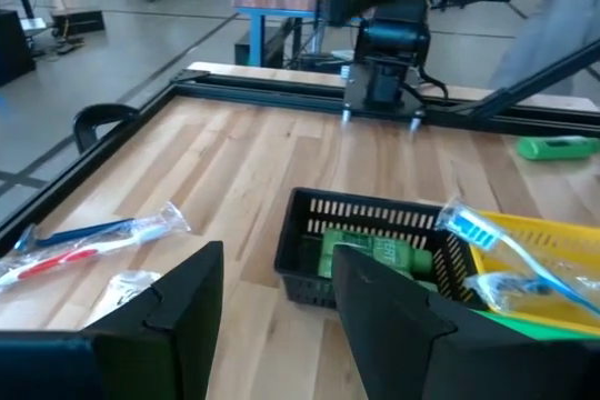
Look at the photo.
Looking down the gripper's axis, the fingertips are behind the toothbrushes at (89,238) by 226mm.
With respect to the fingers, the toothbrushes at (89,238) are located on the left.
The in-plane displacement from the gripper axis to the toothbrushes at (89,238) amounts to 167mm to the left and 99mm down.
